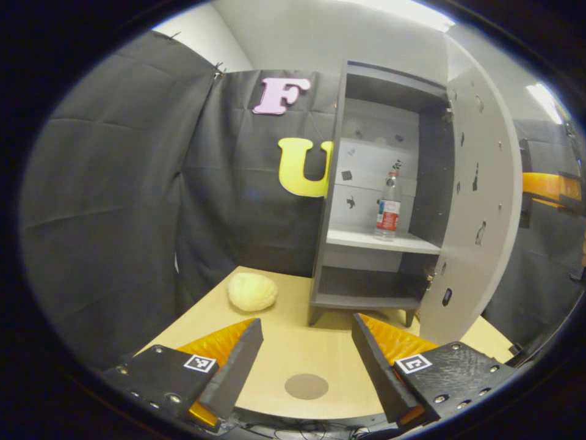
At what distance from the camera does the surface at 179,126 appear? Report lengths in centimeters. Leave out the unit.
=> 78.9
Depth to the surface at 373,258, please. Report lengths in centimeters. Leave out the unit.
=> 73.9
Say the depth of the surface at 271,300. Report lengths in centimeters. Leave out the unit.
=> 61.4
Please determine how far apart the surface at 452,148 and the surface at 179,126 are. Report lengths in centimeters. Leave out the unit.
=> 119.1
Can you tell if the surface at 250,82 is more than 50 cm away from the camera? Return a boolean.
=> true
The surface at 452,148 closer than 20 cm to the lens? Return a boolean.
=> false
